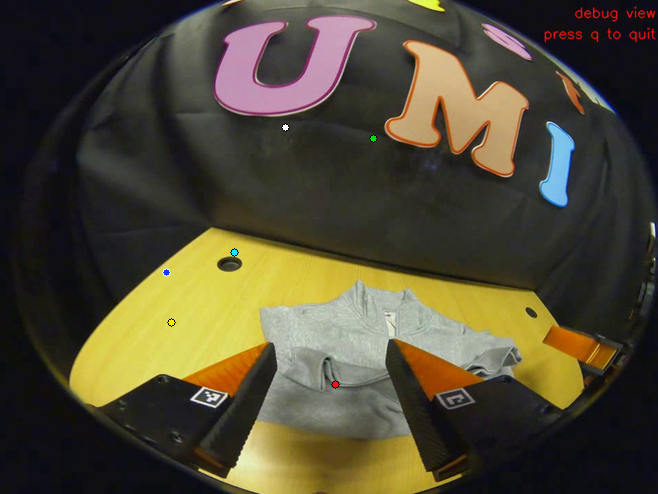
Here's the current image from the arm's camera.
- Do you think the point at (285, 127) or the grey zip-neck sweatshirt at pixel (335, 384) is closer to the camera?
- The grey zip-neck sweatshirt at pixel (335, 384).
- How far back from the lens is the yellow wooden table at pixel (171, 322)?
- 9.6 inches.
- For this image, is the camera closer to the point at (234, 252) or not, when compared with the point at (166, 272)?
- No.
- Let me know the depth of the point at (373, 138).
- 13.7 inches.
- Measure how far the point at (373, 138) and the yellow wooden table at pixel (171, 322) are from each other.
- 18.9 inches.
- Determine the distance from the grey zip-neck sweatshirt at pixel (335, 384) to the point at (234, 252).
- 13.7 inches.
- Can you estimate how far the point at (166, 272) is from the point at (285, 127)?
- 15.1 inches.
